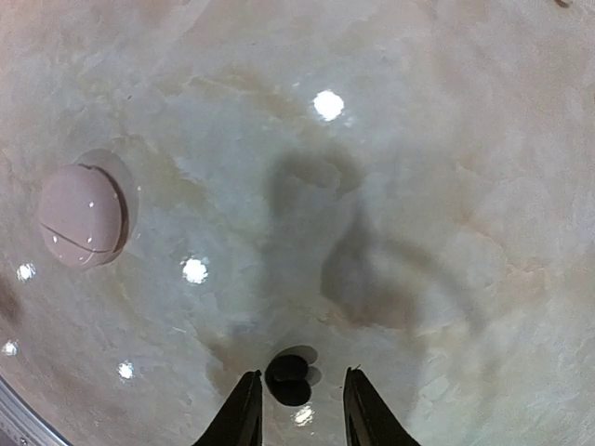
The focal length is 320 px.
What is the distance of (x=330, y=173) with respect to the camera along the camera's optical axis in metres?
0.124

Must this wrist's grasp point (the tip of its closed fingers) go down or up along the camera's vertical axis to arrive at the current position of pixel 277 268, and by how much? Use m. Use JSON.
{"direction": "up", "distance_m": 0.033}

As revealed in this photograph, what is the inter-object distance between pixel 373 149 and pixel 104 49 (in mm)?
135

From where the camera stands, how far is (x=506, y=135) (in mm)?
114

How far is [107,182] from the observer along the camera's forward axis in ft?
0.405

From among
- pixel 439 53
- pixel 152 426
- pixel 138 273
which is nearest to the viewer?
pixel 439 53

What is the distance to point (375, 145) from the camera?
0.394 feet

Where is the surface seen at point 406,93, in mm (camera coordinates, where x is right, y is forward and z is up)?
(43, 114, 51)

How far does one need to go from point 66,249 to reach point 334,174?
4.94 inches

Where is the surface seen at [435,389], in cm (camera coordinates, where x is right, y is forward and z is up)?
(7.3, 14.3, -9.0)

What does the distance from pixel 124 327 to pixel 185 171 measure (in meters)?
0.094

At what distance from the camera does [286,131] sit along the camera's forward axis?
12.1 cm

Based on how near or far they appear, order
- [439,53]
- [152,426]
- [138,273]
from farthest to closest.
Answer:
[152,426] → [138,273] → [439,53]

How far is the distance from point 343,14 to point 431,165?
0.072 m

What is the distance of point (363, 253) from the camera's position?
130mm

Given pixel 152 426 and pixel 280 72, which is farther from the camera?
pixel 152 426

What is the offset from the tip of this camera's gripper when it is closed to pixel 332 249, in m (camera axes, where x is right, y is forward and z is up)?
(0.013, 0.037, 0.041)

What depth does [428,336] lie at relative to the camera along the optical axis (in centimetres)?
13.6

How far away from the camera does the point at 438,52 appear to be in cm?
10.9

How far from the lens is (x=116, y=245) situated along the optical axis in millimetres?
131

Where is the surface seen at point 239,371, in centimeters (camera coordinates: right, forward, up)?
(-3.0, 14.7, -7.6)

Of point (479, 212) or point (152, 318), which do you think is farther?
point (152, 318)

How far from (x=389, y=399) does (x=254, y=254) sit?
105 mm

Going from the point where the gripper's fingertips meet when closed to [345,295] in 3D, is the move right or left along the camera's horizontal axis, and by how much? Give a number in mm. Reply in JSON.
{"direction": "right", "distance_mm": 19}

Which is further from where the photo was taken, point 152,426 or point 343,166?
point 152,426

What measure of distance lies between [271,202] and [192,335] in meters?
0.079

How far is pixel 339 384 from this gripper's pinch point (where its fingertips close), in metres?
0.063
